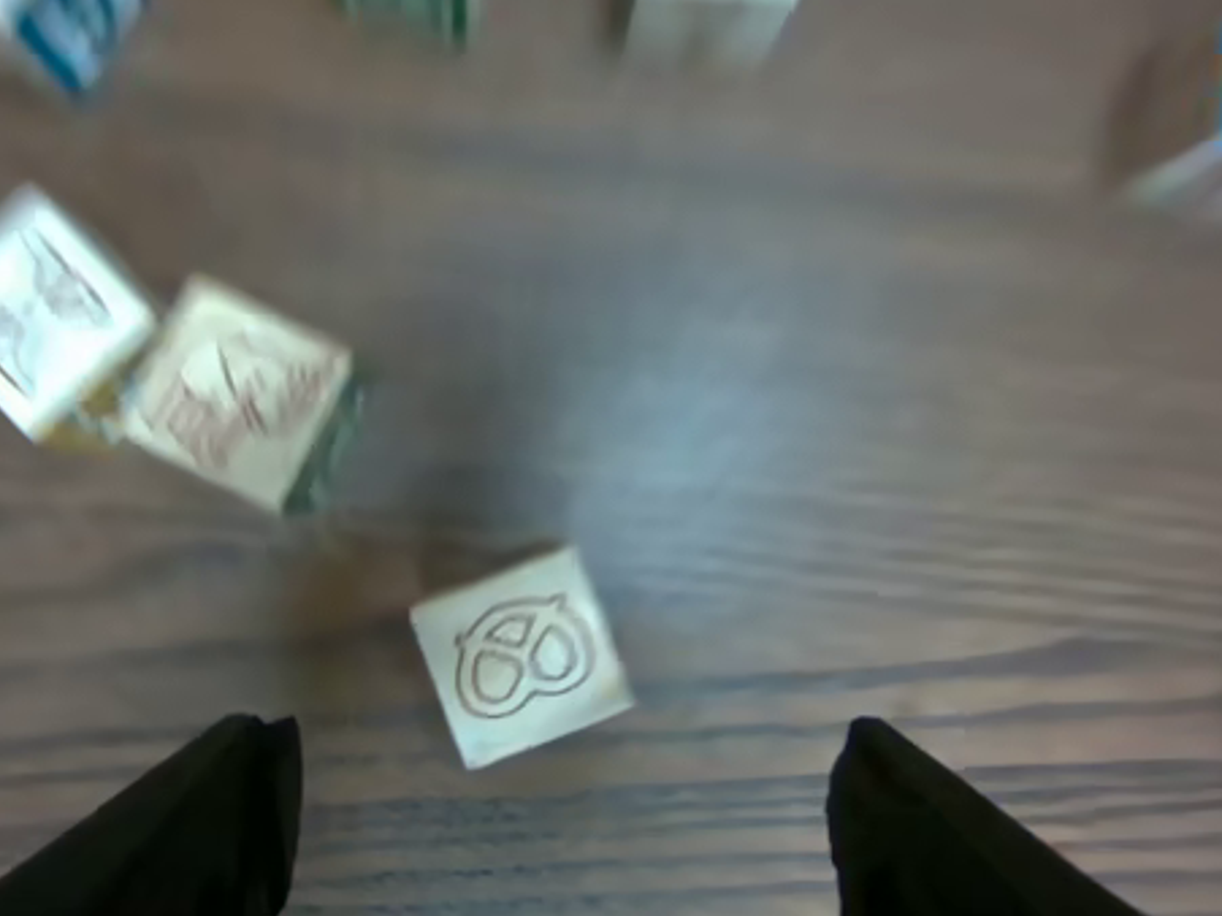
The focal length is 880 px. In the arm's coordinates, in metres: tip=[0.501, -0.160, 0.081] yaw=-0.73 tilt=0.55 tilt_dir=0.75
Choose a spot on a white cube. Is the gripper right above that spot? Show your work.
White cube: at (516, 643)
Spot straight below the gripper: (510, 691)
Gap right in the picture ~ 0.001 m
Gap up in the picture ~ 0.008 m
Picture right, in the arm's axes = (cos(yaw), sin(yaw)) = (cos(-0.73), sin(-0.73)) = (0.745, -0.667)
Picture up, in the arm's axes = (-sin(yaw), cos(yaw)) = (0.667, 0.745)
Move = gap right * picture right + gap up * picture up = 0.001 * (0.745, -0.667) + 0.008 * (0.667, 0.745) = (0.006, 0.005) m
Goal = tip + move = (0.501, -0.160) + (0.006, 0.005) = (0.507, -0.155) m
Distance to move = sqrt(0.006**2 + 0.005**2) = 0.008 m
Lined up (within 0.02 m)? 0.008 < 0.02, so yes
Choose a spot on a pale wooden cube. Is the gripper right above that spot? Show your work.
Pale wooden cube: at (28, 304)
Spot straight below the gripper: (510, 691)
Gap right in the picture ~ -0.081 m
Gap up in the picture ~ 0.064 m
Picture right, in the arm's axes = (cos(yaw), sin(yaw)) = (cos(-0.73), sin(-0.73)) = (0.745, -0.667)
Picture up, in the arm's axes = (-sin(yaw), cos(yaw)) = (0.667, 0.745)
Move = gap right * picture right + gap up * picture up = -0.081 * (0.745, -0.667) + 0.064 * (0.667, 0.745) = (-0.018, 0.102) m
Goal = tip + move = (0.501, -0.160) + (-0.018, 0.102) = (0.483, -0.058) m
Distance to move = sqrt((-0.018)**2 + 0.102**2) = 0.104 m
Lined up (within 0.02 m)? 0.104 >= 0.02, so no
